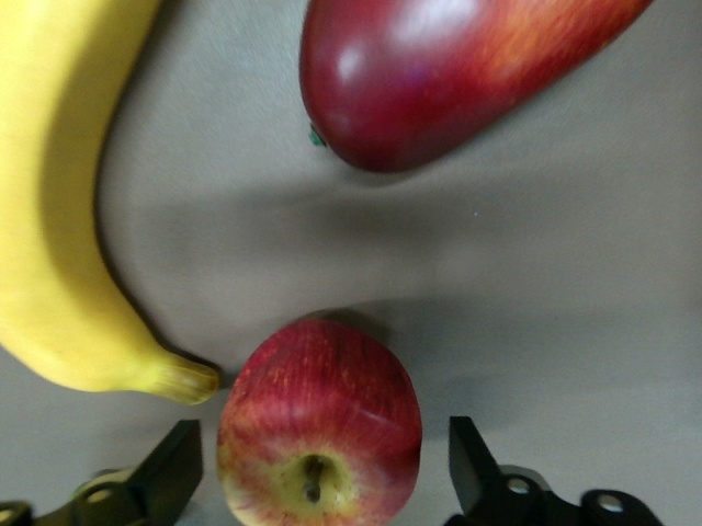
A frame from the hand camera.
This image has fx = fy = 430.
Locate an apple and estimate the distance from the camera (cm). x=321, y=433, 12 cm
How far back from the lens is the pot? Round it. No pot in view, so I can't say.
